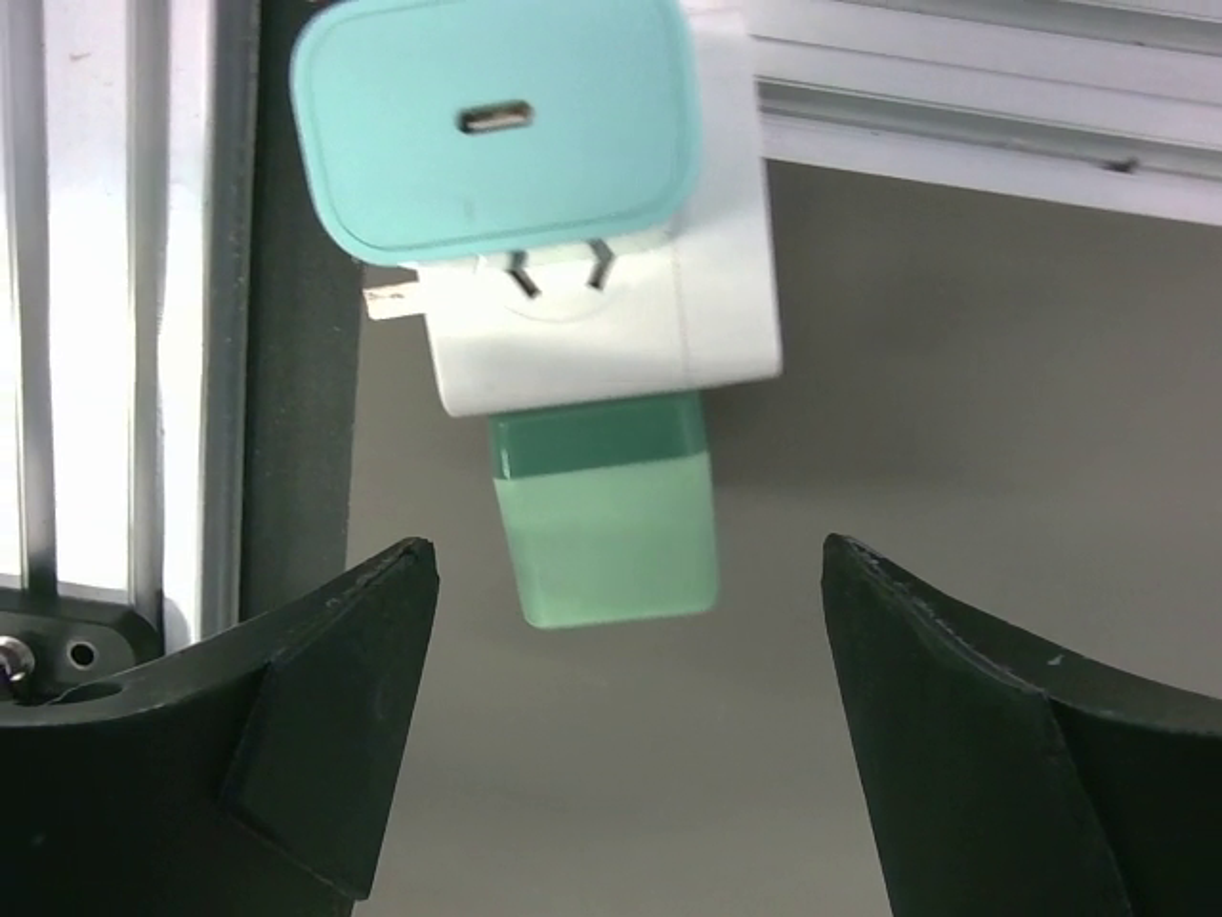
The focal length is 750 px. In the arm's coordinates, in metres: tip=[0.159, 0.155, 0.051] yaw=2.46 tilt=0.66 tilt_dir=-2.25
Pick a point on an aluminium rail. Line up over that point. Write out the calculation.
Aluminium rail: pixel (86, 285)
Going straight down, the gripper lands at: (625, 555)
Gap right in the image ≈ -0.136 m
Gap up in the image ≈ 0.055 m
Image right, in the arm's axes = (cos(yaw), sin(yaw)) = (cos(2.46), sin(2.46)) = (-0.777, 0.630)
Image up, in the arm's axes = (-sin(yaw), cos(yaw)) = (-0.630, -0.777)
Move = gap right × image right + gap up × image up = -0.136 × (-0.777, 0.630) + 0.055 × (-0.630, -0.777) = (0.071, -0.128) m
Goal = tip + move = (0.159, 0.155) + (0.071, -0.128) = (0.230, 0.027) m
Length of the move = √(0.071² + (-0.128)²) = 0.146 m
Already lined up (within 0.02 m)? 0.146 ≥ 0.02, so no
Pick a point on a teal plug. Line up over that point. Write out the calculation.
Teal plug: pixel (495, 123)
Going straight down, the gripper lands at: (625, 555)
Gap right in the image ≈ -0.013 m
Gap up in the image ≈ 0.068 m
Image right, in the arm's axes = (cos(yaw), sin(yaw)) = (cos(2.46), sin(2.46)) = (-0.777, 0.630)
Image up, in the arm's axes = (-sin(yaw), cos(yaw)) = (-0.630, -0.777)
Move = gap right × image right + gap up × image up = -0.013 × (-0.777, 0.630) + 0.068 × (-0.630, -0.777) = (-0.033, -0.061) m
Goal = tip + move = (0.159, 0.155) + (-0.033, -0.061) = (0.126, 0.094) m
Length of the move = √((-0.033)² + (-0.061)²) = 0.069 m
Already lined up (within 0.02 m)? 0.069 ≥ 0.02, so no
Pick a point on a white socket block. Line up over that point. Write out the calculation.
White socket block: pixel (631, 325)
Going straight down, the gripper lands at: (625, 555)
Gap right in the image ≈ 0.002 m
Gap up in the image ≈ 0.045 m
Image right, in the arm's axes = (cos(yaw), sin(yaw)) = (cos(2.46), sin(2.46)) = (-0.777, 0.630)
Image up, in the arm's axes = (-sin(yaw), cos(yaw)) = (-0.630, -0.777)
Move = gap right × image right + gap up × image up = 0.002 × (-0.777, 0.630) + 0.045 × (-0.630, -0.777) = (-0.030, -0.034) m
Goal = tip + move = (0.159, 0.155) + (-0.030, -0.034) = (0.129, 0.121) m
Length of the move = √((-0.030)² + (-0.034)²) = 0.045 m
Already lined up (within 0.02 m)? 0.045 ≥ 0.02, so no
